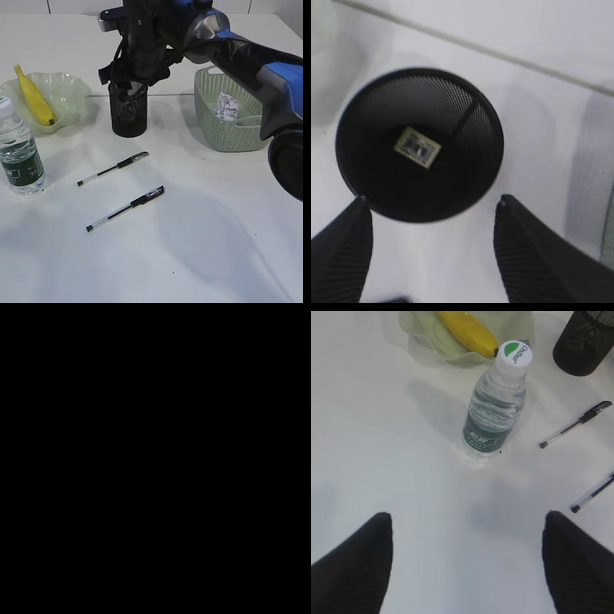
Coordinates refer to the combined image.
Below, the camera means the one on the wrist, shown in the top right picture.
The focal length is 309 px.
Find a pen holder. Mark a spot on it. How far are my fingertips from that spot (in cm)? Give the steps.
Where the fingertips would meet: pixel (432, 204), depth ≈ 12.1 cm
Pen holder: pixel (420, 145), depth ≈ 24.4 cm
Forward = object depth − fingertip depth = 24.4 − 12.1 = 12.3 cm
Right of the fingertips ≈ -1.1 cm
Down from the fingertips ≈ -2.1 cm
Distance = √(forward² + right² + down²) = √(12.3² + (-1.1)² + (-2.1)²) = 12.5 cm
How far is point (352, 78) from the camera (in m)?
0.27
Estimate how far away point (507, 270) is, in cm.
10.5
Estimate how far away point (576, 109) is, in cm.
27.8
